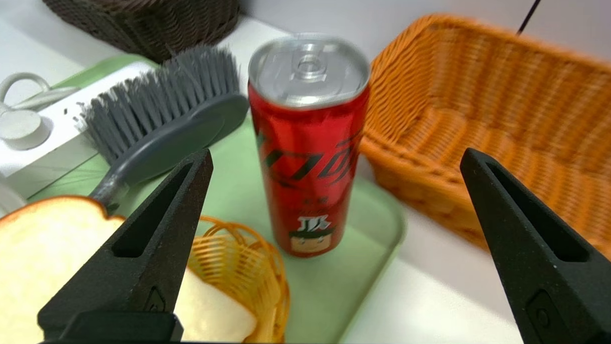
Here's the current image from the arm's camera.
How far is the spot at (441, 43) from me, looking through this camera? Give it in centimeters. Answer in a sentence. The z-distance from the camera to the spot at (441, 43) is 30.5 centimeters.
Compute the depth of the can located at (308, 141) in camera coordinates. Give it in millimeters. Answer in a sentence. The can located at (308, 141) is at a depth of 142 millimeters.
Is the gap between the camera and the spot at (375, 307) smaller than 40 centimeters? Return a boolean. True
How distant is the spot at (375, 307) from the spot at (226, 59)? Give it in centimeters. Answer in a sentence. The estimated distance from the spot at (375, 307) to the spot at (226, 59) is 25.2 centimeters.
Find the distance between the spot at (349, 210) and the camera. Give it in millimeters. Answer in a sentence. The distance from the camera to the spot at (349, 210) is 270 millimeters.
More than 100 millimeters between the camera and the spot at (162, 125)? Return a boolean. True
